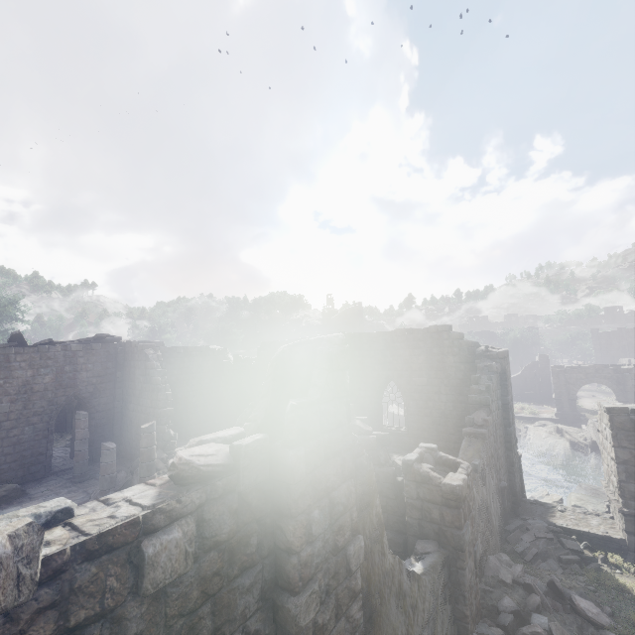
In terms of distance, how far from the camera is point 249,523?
3.24 m

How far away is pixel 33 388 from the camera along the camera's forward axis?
1683cm

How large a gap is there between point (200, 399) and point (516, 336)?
76.7m

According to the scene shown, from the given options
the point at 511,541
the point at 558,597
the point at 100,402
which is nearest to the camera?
the point at 558,597

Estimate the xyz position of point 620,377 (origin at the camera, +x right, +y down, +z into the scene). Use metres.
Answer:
(33.21, 6.58, 34.78)

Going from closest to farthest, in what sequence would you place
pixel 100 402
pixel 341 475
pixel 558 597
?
pixel 341 475, pixel 558 597, pixel 100 402

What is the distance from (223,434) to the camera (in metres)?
3.68

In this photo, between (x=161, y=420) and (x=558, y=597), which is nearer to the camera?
(x=558, y=597)

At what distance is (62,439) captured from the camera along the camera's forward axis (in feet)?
77.6

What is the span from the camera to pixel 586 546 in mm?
12109

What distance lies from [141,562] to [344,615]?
2.80 metres

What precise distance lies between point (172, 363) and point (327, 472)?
21.8 meters

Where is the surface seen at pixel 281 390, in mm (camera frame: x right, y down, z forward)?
(-552, 1111, 4836)

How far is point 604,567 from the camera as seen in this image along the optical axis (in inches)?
443

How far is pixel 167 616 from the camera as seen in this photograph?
253 centimetres

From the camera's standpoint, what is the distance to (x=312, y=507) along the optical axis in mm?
3564

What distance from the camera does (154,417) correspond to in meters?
17.0

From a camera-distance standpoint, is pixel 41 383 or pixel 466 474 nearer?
pixel 466 474

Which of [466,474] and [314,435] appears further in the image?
[466,474]

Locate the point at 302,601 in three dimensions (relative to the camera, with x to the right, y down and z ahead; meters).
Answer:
(-0.16, 2.91, 3.25)

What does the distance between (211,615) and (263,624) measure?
73 centimetres

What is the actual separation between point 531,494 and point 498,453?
1114 cm

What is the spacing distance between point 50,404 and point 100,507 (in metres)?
19.7
